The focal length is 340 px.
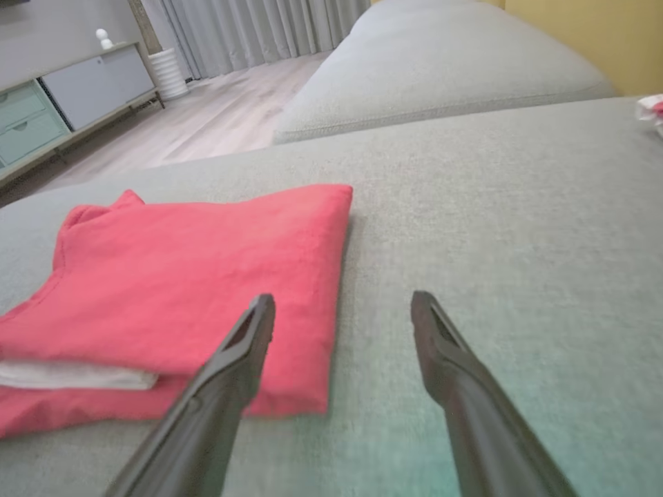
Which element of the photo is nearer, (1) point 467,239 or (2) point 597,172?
(1) point 467,239

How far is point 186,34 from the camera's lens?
3.507m

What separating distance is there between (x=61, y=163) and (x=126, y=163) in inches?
29.40

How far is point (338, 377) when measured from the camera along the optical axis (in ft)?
0.482

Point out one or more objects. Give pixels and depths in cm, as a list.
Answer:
- garment (184,289): 15.9 cm

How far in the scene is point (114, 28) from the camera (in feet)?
9.196

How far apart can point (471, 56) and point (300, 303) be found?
24.97 inches

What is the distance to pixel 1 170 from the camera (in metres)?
1.706

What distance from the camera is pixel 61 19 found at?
2.386m

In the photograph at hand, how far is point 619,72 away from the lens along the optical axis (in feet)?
1.672

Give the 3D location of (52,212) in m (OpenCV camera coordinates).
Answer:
(-0.321, -0.041, 0.393)

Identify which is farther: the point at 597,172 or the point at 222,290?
the point at 597,172

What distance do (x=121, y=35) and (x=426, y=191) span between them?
3.584 m

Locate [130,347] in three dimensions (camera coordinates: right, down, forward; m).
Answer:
(-0.087, 0.043, 0.144)

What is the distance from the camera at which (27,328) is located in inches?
6.70

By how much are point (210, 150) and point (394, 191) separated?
1.674m

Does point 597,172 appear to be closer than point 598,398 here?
No

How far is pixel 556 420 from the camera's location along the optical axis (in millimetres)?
116
